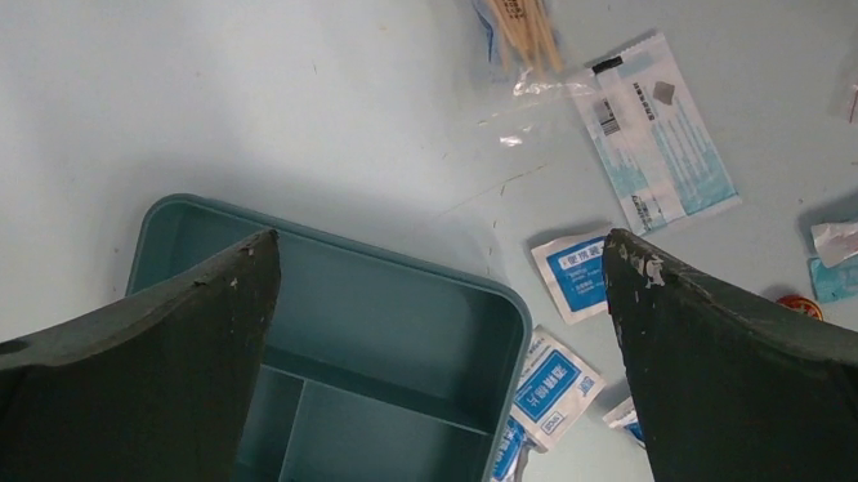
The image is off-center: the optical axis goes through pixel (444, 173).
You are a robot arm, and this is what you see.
how far away is the plastic-wrapped white packet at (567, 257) from the gripper's fingertips in x, y and z? use centimeters and camera axes x right, y down, z forward, measuring from the fingertips. (6.9, 2.7, 15.7)
